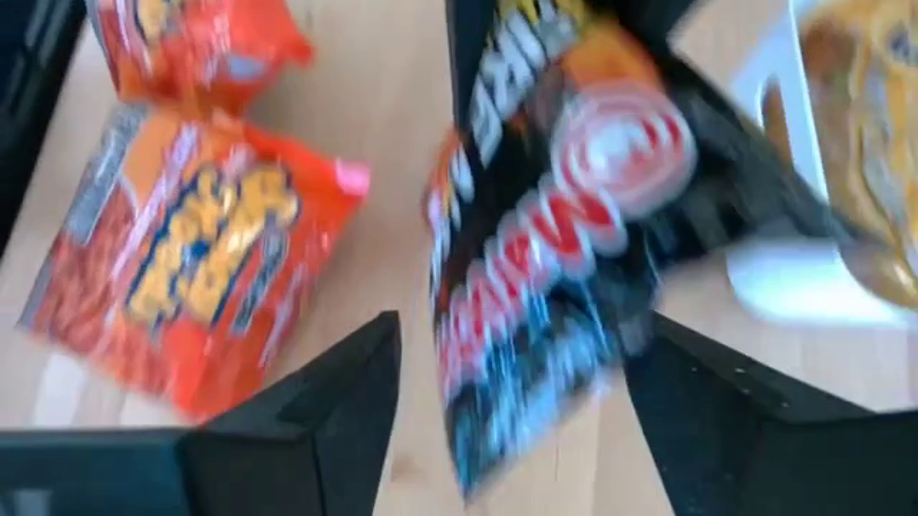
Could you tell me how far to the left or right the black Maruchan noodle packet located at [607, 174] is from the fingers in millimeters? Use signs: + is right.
15

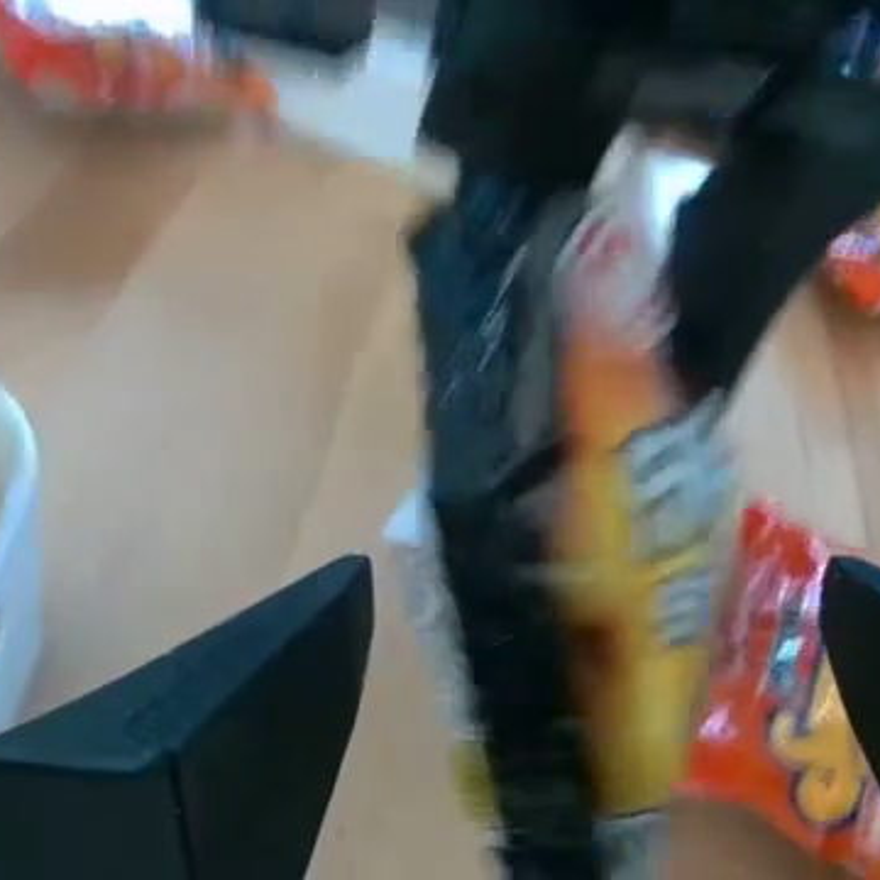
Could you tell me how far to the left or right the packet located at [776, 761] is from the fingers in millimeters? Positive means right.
62

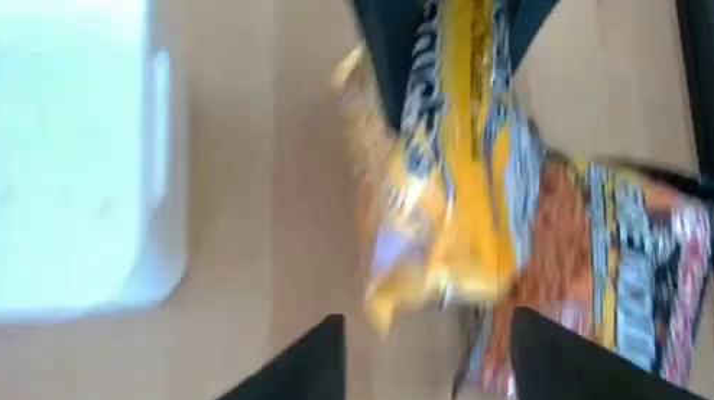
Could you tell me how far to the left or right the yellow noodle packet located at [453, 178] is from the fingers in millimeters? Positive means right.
11

